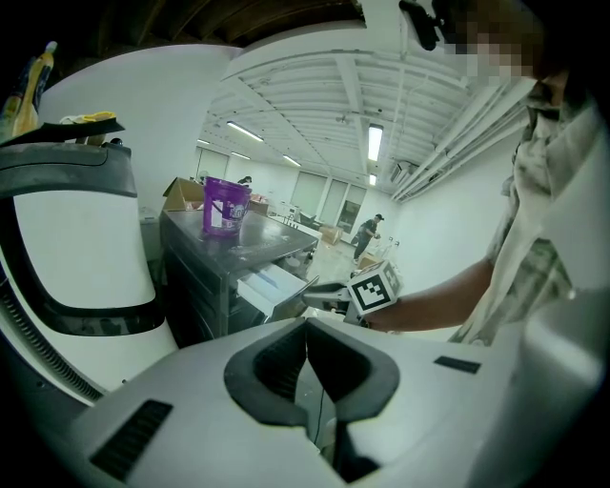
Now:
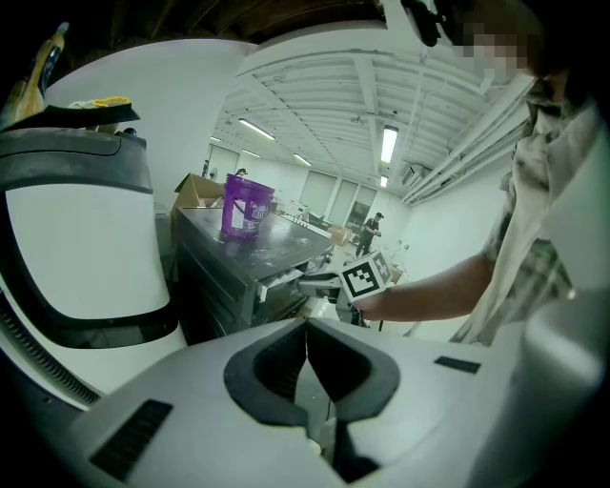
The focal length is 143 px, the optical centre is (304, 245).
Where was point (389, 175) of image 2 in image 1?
[377, 174]
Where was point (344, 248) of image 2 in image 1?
[336, 247]
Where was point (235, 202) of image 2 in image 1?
[213, 202]
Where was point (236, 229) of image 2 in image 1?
[216, 228]
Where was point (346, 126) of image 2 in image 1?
[332, 126]
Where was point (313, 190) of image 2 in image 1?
[303, 190]
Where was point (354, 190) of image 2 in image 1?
[344, 189]
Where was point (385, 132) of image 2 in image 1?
[370, 130]
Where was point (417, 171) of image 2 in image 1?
[405, 168]
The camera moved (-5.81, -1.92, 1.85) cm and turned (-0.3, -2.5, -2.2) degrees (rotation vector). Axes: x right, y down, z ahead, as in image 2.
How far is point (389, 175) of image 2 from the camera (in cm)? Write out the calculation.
Match in image 1: (377, 174)
Lens distortion: too large to triangulate
Estimated depth ≈ 378.0 cm
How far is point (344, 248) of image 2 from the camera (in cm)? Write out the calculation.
Match in image 1: (336, 247)
Lens distortion: small
Without the rotation = (336, 247) rotated by (0.3, 2.5, 2.2) degrees = (343, 248)
Parallax in x = 343 - 344 = -1 px, too small to triangulate
Estimated depth ≈ 501.2 cm
